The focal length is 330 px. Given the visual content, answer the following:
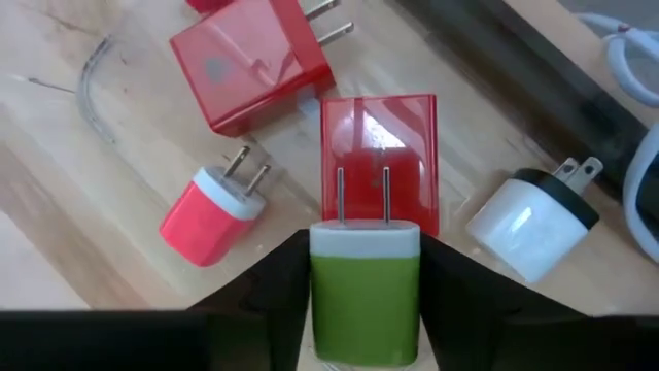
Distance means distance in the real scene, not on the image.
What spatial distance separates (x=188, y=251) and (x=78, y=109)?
110 millimetres

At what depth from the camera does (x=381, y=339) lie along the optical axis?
0.271ft

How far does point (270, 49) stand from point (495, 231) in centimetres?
10.7

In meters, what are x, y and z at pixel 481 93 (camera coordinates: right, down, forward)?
(0.066, -0.041, 0.145)

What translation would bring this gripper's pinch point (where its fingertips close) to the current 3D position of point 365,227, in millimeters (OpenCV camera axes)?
(-1, -8, -20)

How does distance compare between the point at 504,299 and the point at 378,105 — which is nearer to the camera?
the point at 504,299

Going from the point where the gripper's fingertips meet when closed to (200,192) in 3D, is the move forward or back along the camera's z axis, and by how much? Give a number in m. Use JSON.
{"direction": "forward", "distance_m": 0.025}

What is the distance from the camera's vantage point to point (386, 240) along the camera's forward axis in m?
0.08

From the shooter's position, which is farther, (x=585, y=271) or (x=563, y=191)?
(x=585, y=271)

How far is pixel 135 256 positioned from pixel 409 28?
17.6 centimetres

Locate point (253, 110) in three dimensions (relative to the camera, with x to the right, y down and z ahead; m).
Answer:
(-0.031, -0.031, 0.136)

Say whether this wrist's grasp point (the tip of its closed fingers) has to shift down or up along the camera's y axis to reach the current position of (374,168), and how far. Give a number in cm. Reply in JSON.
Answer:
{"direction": "up", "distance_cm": 2.5}

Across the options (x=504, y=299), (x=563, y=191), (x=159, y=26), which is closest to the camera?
(x=504, y=299)

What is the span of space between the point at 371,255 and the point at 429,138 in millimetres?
52

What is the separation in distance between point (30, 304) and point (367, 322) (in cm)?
20.6

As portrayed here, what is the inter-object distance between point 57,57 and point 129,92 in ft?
0.16

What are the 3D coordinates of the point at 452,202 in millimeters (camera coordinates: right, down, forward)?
(55, 7, 149)

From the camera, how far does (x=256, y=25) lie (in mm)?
129

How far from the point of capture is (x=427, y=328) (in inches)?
3.57

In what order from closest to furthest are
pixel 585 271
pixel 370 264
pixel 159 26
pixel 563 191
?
pixel 370 264, pixel 563 191, pixel 585 271, pixel 159 26

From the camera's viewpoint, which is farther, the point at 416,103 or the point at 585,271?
the point at 585,271

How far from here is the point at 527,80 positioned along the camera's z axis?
0.443 ft

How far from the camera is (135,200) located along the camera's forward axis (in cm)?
17.4

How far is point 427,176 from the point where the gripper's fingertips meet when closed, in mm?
33

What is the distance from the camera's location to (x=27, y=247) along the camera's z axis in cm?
18.5

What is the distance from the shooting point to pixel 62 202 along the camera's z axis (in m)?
0.18

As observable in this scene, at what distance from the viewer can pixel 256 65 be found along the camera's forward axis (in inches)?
5.15
